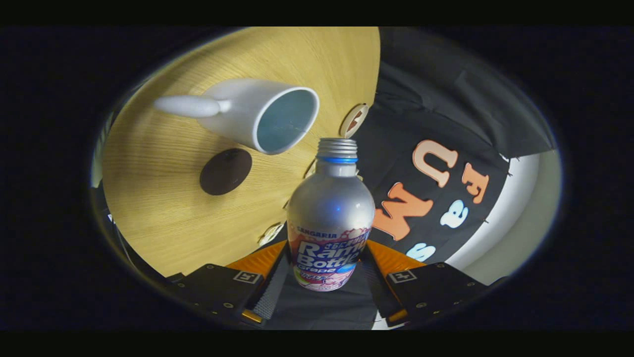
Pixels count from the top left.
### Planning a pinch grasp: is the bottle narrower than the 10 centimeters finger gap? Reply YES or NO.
YES

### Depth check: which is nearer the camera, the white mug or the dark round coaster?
The white mug

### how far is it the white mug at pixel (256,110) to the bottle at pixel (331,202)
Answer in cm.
9.0 centimeters

